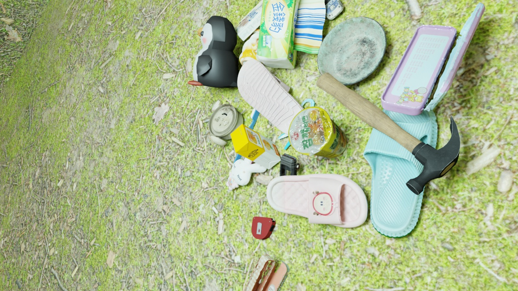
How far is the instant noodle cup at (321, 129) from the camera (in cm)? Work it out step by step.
Opposite edges: (288, 135), (345, 136)
Actual size ≈ 12.0 cm
Apparent size = √((345 − 288)² + (136 − 135)²) = 57 px
Focal length ≈ 370 px
Distance from the camera = focal length × actual size ÷ apparent size = 370 × 12.0 ÷ 57 = 77.9 cm
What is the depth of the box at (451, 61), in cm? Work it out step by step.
Opposite edges: (481, 2), (426, 111)
Actual size ≈ 21.1 cm
Apparent size = √((481 − 426)² + (111 − 2)²) = 122 px
Distance from the camera = focal length × actual size ÷ apparent size = 370 × 21.1 ÷ 122 = 64.0 cm
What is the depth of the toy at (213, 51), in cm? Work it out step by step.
Opposite edges: (215, 15), (215, 87)
Actual size ≈ 19.2 cm
Apparent size = 87 − 15 = 72 px
Distance from the camera = focal length × actual size ÷ apparent size = 370 × 19.2 ÷ 72 = 98.7 cm
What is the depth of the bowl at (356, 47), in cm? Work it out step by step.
Opposite edges: (318, 50), (385, 50)
Actual size ≈ 14.5 cm
Apparent size = 385 − 318 = 67 px
Distance from the camera = focal length × actual size ÷ apparent size = 370 × 14.5 ÷ 67 = 80.1 cm
